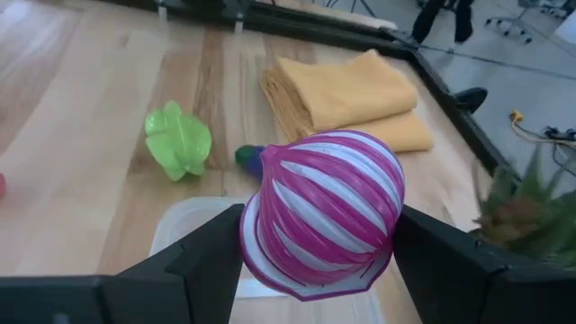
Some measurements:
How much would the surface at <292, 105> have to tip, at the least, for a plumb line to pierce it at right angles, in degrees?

69°

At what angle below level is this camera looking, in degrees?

46°

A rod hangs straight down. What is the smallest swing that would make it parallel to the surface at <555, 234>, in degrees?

51°

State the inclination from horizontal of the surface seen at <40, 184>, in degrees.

0°

